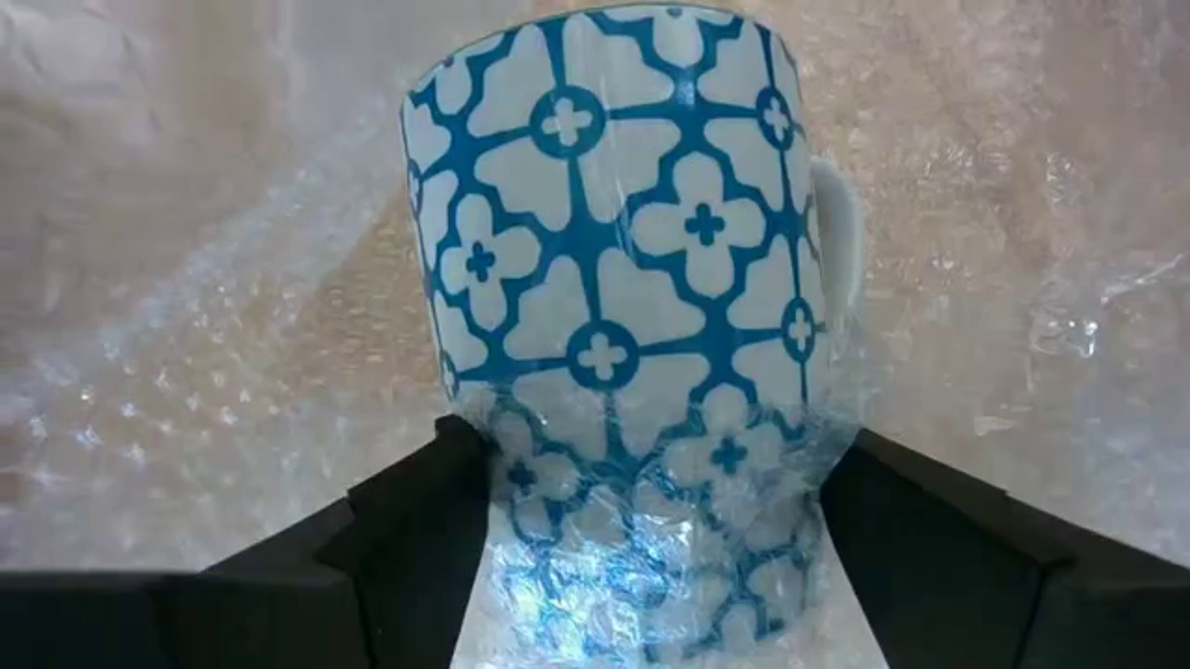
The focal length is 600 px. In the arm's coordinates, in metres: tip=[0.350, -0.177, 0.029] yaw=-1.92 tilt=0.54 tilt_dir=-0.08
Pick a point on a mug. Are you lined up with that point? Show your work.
Mug: pixel (642, 287)
Spot straight below the gripper: (655, 445)
Offset right in the image: about 0.000 m
Offset up in the image: about 0.023 m
Image right, in the arm's axes = (cos(yaw), sin(yaw)) = (cos(-1.92), sin(-1.92)) = (-0.342, -0.940)
Image up, in the arm's axes = (-sin(yaw), cos(yaw)) = (0.940, -0.342)
Move = offset right * image right + offset up * image up = 0.000 * (-0.342, -0.940) + 0.023 * (0.940, -0.342) = (0.022, -0.008) m
Target = tip + move = (0.350, -0.177) + (0.022, -0.008) = (0.372, -0.185) m
Distance to move = sqrt(0.022^2 + (-0.008)^2) = 0.023 m
Lined up (within 0.02 m)? 0.023 >= 0.02, so no
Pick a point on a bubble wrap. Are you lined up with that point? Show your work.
Bubble wrap: pixel (220, 372)
Spot straight below the gripper: (655, 445)
Offset right in the image: about -0.115 m
Offset up in the image: about 0.019 m
Image right, in the arm's axes = (cos(yaw), sin(yaw)) = (cos(-1.92), sin(-1.92)) = (-0.342, -0.940)
Image up, in the arm's axes = (-sin(yaw), cos(yaw)) = (0.940, -0.342)
Move = offset right * image right + offset up * image up = -0.115 * (-0.342, -0.940) + 0.019 * (0.940, -0.342) = (0.057, 0.102) m
Target = tip + move = (0.350, -0.177) + (0.057, 0.102) = (0.407, -0.075) m
Distance to move = sqrt(0.057^2 + 0.102^2) = 0.117 m
Lined up (within 0.02 m)? 0.117 >= 0.02, so no
